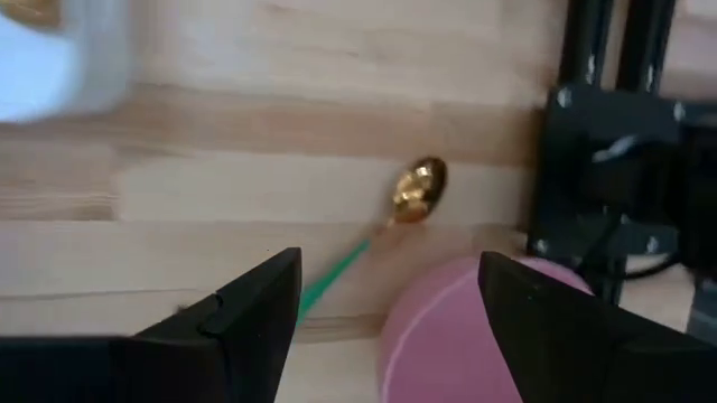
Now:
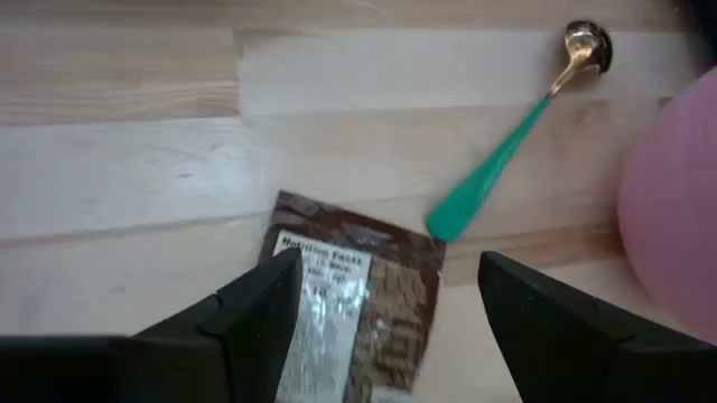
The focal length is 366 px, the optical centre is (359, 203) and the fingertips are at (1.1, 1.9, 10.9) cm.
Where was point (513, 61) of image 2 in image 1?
[360, 188]
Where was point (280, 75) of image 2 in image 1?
[152, 189]
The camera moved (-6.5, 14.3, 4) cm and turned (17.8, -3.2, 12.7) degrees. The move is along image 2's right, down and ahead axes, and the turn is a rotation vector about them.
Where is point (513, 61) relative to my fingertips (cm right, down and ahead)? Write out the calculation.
In image 1: (360, 188)
Lens distortion: small
Corrected for the turn = (360, 188) rotated by (-17.8, 3.2, -12.7) degrees = (390, 301)
Disparity in y = 301 − 61 = 240 px
Pixels from centre = 301 − 203 = 98 px
Depth = (focal length × move down − pixels from centre × move ahead) / disparity = (366 × 14.3 − 98 × 4) / 240 = (5233.8 − 392) / 240 = 4841.8 / 240 = 20.2 cm
Right of the camera = (x − centre x) × depth / focal length = (513 − 359) × 20.2 / 366 = 8.5 cm
Down from the camera = (y − centre y) × depth / focal length = (61 − 203) × 20.2 / 366 = -7.8 cm
From the fingertips = (right, down, depth) − fingertips = (8.5, -7.8, 20.2) − (1.1, 1.9, 10.9) = (7.4, -9.7, 9.3) cm
Between the fingers? no
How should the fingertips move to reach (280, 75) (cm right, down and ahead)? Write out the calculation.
In image 1: (152, 189)
Lens distortion: small
Corrected for the turn = (152, 189) rotated by (-17.8, 3.2, -12.7) degrees = (182, 349)
Disparity in y = 349 − 75 = 274 px
Pixels from centre = 349 − 203 = 146 px
Depth = (focal length × move down − pixels from centre × move ahead) / disparity = (366 × 14.3 − 146 × 4) / 274 = (5233.8 − 584) / 274 = 4649.8 / 274 = 17.0 cm
Right of the camera = (x − centre x) × depth / focal length = (280 − 359) × 17.0 / 366 = -3.7 cm
Down from the camera = (y − centre y) × depth / focal length = (75 − 203) × 17.0 / 366 = -5.9 cm
From the fingertips = (right, down, depth) − fingertips = (-3.7, -5.9, 17.0) − (1.1, 1.9, 10.9) = (-4.8, -7.8, 6.1) cm
Between the fingers? no
